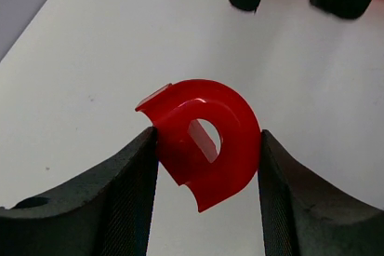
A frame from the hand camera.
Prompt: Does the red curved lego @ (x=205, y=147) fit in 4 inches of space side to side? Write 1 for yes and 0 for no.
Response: 1

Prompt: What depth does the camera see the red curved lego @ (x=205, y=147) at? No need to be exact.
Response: Estimated at 6 inches.

